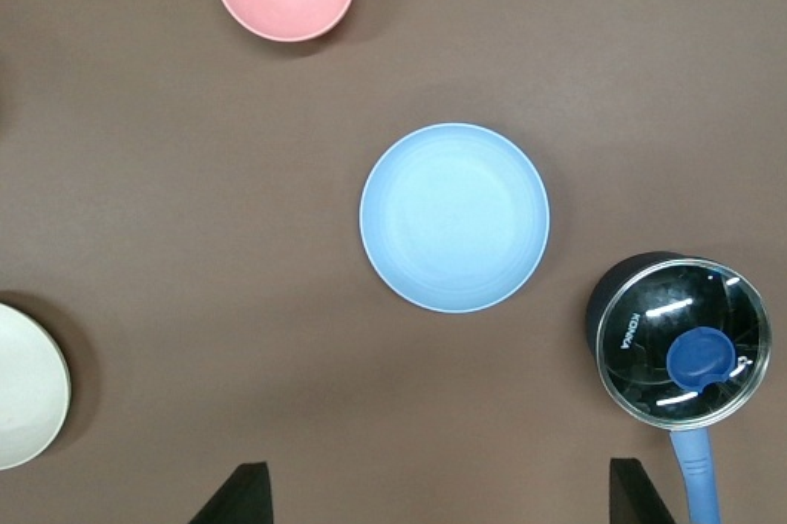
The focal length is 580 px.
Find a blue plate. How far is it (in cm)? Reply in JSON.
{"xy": [455, 217], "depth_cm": 62.8}
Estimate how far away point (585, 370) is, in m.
0.655
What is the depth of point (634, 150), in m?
0.619
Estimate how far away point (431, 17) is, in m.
0.601
